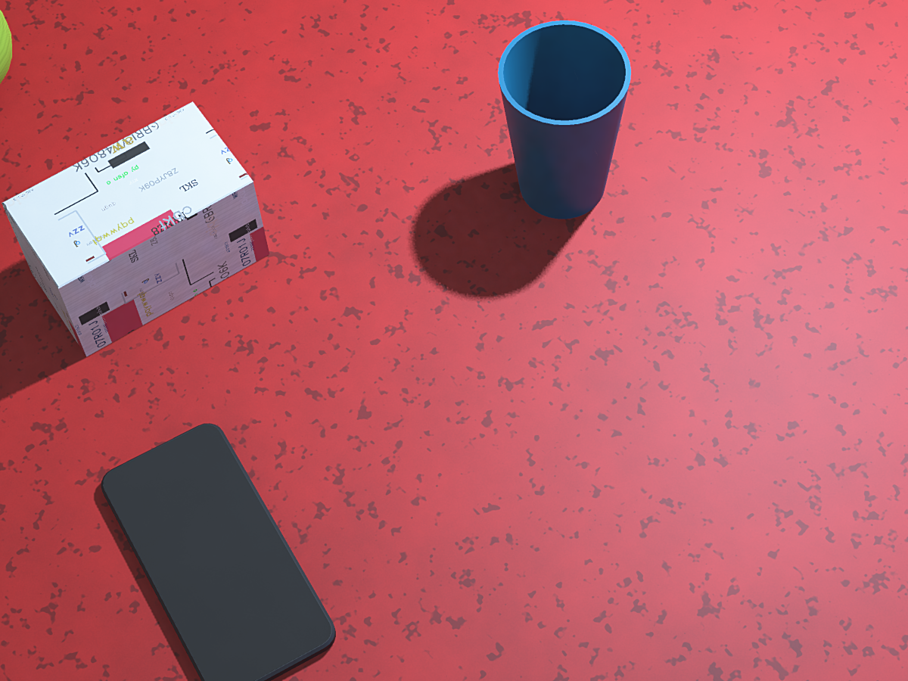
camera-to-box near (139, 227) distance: 1059 mm
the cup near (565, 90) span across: 69 mm
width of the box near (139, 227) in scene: 138 mm
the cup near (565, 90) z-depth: 1125 mm
